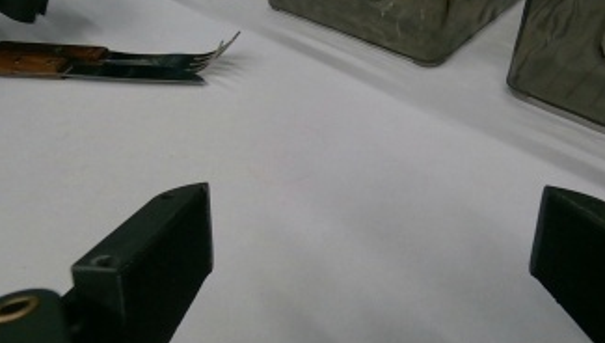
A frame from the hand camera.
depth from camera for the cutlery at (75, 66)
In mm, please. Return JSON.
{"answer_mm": 282}
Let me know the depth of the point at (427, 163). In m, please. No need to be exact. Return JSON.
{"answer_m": 0.17}
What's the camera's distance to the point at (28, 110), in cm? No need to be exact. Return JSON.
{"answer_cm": 26}
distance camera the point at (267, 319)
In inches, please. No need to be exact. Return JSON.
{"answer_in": 6}
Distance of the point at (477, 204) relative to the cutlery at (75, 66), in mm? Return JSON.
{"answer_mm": 268}
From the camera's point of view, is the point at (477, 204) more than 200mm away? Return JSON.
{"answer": false}
